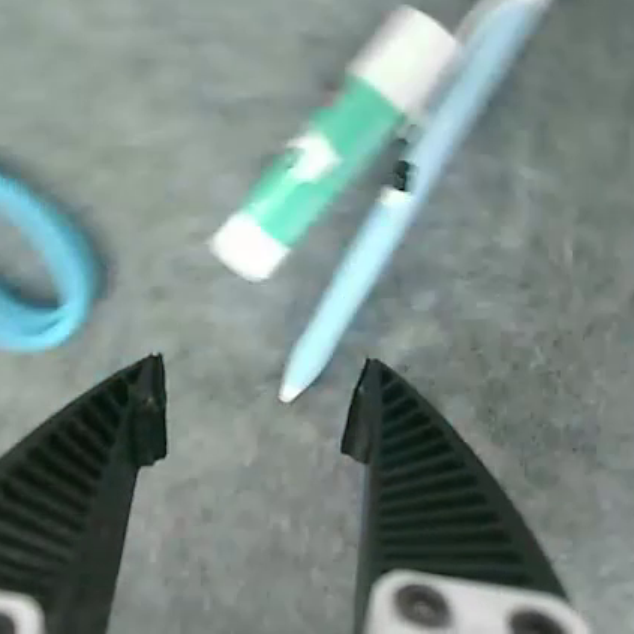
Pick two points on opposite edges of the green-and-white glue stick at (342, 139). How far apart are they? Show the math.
Real size ≈ 9.3 cm
Opposite edges: (237, 272), (437, 22)
Size in the image = √((437 − 237)² + (272 − 22)²) = 320 px
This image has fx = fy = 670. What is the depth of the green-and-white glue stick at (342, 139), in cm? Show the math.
Depth = focal length × real size / size in the image = 670 × 9.3 / 320 = 19.5 cm
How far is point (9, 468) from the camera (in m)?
0.097
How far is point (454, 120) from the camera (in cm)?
20.2
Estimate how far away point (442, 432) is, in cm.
10.8
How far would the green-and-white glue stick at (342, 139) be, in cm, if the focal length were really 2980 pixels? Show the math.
Depth = focal length × real size / size in the image = 2980 × 9.3 / 320 = 86.6 cm
